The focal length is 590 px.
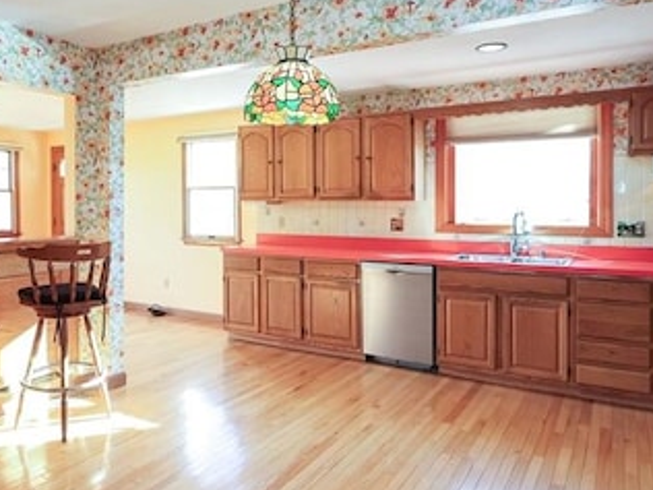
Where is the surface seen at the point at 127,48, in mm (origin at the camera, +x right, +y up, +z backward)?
(-1340, 1304, -3787)

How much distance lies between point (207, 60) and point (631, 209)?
3.21 m

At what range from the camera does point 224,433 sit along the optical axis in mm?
3239

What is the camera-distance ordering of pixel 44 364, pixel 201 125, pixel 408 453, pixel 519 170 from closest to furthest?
pixel 408 453 < pixel 44 364 < pixel 519 170 < pixel 201 125

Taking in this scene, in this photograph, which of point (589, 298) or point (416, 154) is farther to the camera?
point (416, 154)

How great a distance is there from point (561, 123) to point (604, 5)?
7.38 feet

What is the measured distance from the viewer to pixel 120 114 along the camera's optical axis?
3.94m

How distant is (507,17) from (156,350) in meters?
3.76

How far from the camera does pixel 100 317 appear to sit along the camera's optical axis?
392cm

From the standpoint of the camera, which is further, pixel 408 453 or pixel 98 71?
pixel 98 71

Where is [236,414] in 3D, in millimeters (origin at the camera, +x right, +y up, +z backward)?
(-563, -1034, -3538)

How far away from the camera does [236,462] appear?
2.88 m

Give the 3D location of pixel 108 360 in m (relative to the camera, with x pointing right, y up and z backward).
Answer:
(-1.51, -0.80, -3.90)

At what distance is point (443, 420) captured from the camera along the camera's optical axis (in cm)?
359

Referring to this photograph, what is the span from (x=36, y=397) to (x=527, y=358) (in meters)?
3.31

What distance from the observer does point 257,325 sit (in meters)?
5.34

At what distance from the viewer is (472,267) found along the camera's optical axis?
14.4 ft

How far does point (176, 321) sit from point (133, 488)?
12.6 ft

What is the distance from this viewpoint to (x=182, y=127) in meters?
6.44

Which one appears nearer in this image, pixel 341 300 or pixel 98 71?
pixel 98 71

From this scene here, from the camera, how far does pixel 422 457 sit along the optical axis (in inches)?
120

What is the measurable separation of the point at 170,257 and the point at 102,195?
283cm

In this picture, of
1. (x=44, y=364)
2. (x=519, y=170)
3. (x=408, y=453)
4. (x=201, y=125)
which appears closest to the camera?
(x=408, y=453)
